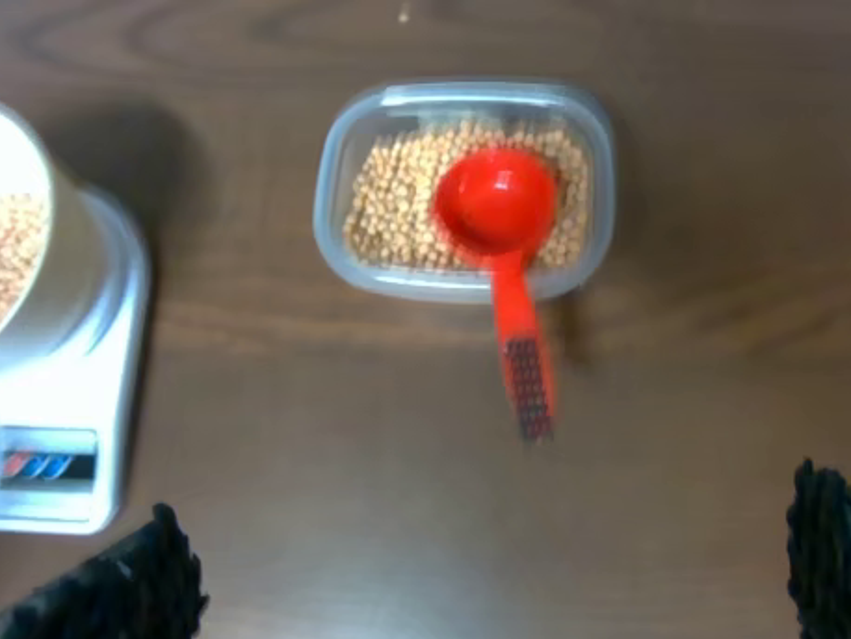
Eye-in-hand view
Input: Report the distance the scale at (36, 420) lies ahead of the fingertips along the gripper's heading.
1. 35 inches
2. 18 inches
3. 9 inches
4. 68 inches
Output: 3
Input: How far is the scoop at (495, 195) from where the fingertips are?
1. 10 inches
2. 5 inches
3. 22 inches
Output: 1
Input: Does the end effector need a leftward or rightward shift to align with the scale at (36, 420)?
1. left
2. right
Output: 1
